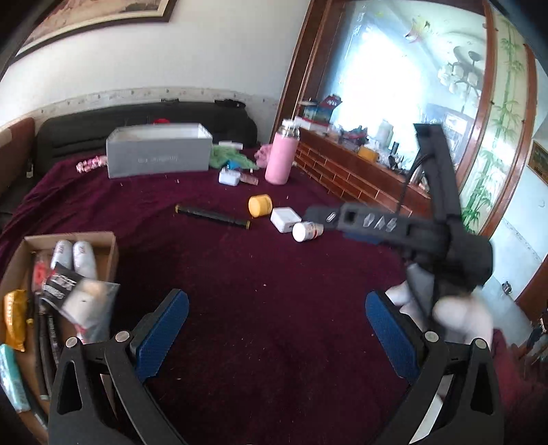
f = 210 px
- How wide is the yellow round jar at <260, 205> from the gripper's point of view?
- about 1.9 inches
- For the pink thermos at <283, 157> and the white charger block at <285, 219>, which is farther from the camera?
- the pink thermos
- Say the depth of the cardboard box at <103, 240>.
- about 8.7 inches
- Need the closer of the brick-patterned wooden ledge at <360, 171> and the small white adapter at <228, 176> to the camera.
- the small white adapter
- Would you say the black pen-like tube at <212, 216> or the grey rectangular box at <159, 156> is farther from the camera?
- the grey rectangular box
